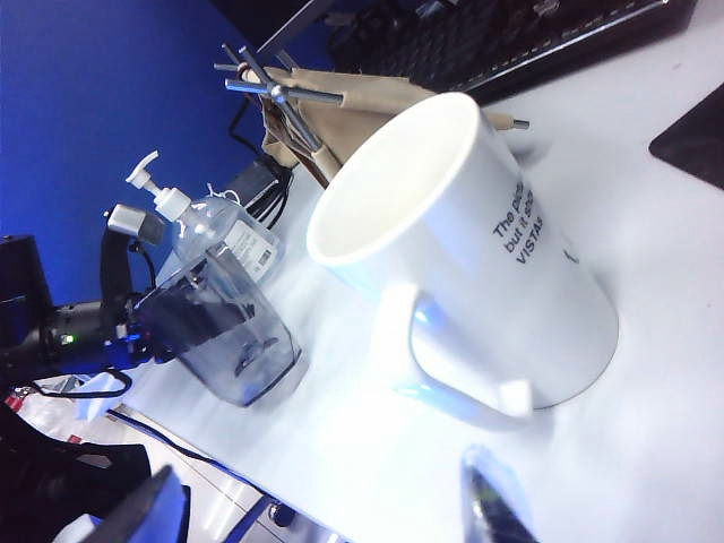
depth check: the spot at pixel (x=668, y=275) beyond the spot at pixel (x=253, y=427)?
no

Where along the depth axis is the spot at pixel (x=574, y=398), counting from the camera, in millimeters? Tell me briefly.
Maybe 220 millimeters.

What's the 3D distance the spot at pixel (x=55, y=55) to the spot at pixel (x=668, y=275), in millimeters? Tell me briefly.
approx 683 millimeters

Find how much deeper the spot at pixel (x=55, y=55) is than the spot at pixel (x=376, y=287) in this image. (Unit: millimeters) Tell me briefly.
I'd say 429 millimeters.

The spot at pixel (x=413, y=70) closer than the spot at pixel (x=178, y=182)?
yes

Work out how far the spot at pixel (x=574, y=398) is from the spot at pixel (x=178, y=182). (Unit: millimeters) Tell me briefly.
They're about 669 millimeters apart.

Please estimate how far the spot at pixel (x=413, y=70) lies from the spot at pixel (x=253, y=427). (Unit: millimeters) Tell me briefly.
It comes to 364 millimeters.

